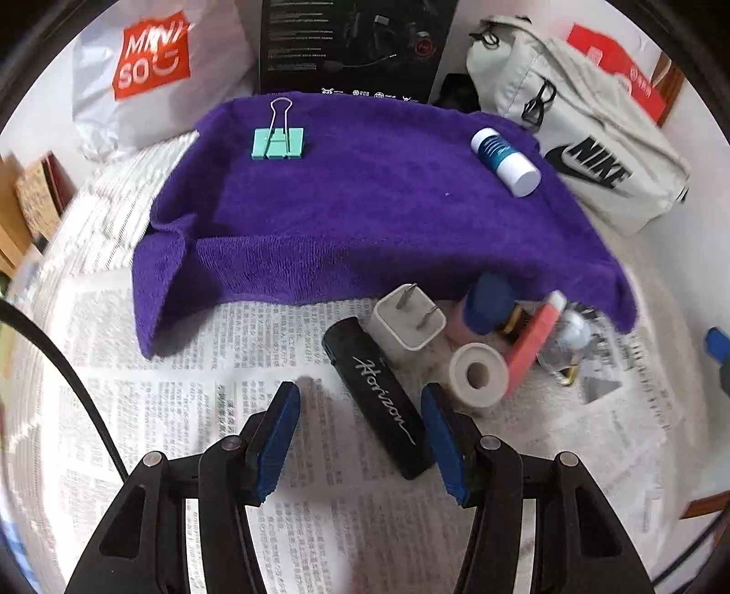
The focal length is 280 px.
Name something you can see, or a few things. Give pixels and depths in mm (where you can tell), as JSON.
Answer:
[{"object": "blue-and-white bottle", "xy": [504, 161], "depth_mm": 204}, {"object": "white tape roll", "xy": [477, 376], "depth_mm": 111}, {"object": "white plug adapter", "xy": [407, 322], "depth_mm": 117}, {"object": "purple towel", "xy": [365, 220], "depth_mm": 172}, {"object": "Miniso bag", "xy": [151, 69]}, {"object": "green binder clip", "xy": [277, 143], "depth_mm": 188}]

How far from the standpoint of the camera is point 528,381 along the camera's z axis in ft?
0.46

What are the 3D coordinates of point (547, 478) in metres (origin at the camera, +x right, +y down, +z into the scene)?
(0.056, 0.049, 0.060)

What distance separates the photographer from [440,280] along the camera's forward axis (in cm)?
13.8

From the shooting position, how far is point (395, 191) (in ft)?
0.62

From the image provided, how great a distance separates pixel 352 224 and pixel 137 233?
0.16 m

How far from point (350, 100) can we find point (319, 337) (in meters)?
0.23

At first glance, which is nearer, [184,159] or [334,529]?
[334,529]

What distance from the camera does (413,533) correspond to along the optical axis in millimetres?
97

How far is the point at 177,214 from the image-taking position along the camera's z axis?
0.13 meters

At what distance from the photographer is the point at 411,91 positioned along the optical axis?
25.8cm

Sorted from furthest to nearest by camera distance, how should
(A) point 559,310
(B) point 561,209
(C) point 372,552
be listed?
(B) point 561,209, (A) point 559,310, (C) point 372,552

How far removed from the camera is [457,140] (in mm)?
243

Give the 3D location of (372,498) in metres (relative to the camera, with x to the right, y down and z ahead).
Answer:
(0.005, 0.079, 0.104)

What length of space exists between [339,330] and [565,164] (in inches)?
13.41

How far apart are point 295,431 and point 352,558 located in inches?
2.57

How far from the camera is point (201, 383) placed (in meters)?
0.12

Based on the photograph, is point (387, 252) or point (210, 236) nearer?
point (387, 252)
